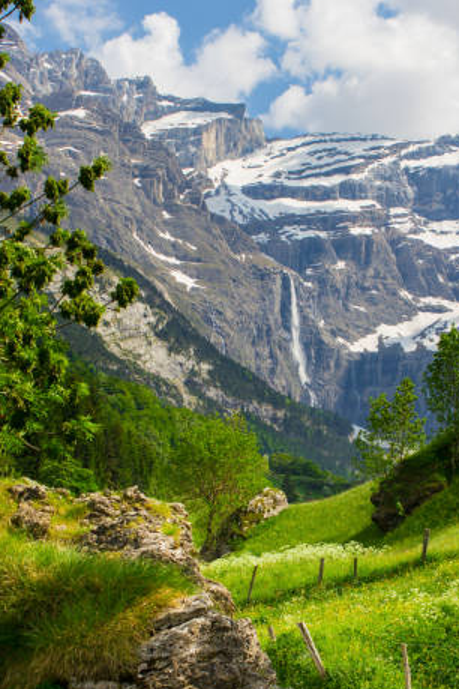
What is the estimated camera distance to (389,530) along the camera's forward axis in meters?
44.1

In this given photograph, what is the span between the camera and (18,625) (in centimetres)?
813

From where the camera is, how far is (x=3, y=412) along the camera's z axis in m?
9.70

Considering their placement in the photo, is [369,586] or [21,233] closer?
[21,233]

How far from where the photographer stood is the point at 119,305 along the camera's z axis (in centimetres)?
1109

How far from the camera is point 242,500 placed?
56.6 m

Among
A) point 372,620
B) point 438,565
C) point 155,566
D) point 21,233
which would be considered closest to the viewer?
point 155,566

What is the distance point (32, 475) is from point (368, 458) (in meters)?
37.4

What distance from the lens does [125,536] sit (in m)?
14.0

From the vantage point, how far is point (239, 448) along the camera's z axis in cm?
5714

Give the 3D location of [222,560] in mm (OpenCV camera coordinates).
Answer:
(-582, 18712, 47069)

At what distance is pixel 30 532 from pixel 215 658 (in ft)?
20.8

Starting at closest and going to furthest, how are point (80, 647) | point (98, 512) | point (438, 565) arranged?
point (80, 647) → point (98, 512) → point (438, 565)

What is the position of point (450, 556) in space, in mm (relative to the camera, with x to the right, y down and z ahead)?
(12422, 11881, 30443)

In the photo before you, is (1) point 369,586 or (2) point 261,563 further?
(2) point 261,563

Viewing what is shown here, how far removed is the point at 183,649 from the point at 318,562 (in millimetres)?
33171

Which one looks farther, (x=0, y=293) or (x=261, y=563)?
(x=261, y=563)

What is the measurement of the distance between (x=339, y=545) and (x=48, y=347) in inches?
1574

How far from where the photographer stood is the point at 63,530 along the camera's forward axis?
1463 centimetres

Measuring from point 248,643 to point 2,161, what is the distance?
10.0m

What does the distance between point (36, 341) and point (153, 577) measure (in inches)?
208

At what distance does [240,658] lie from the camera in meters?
7.92

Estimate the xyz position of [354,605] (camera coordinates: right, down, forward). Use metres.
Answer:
(5.75, 11.97, 24.74)
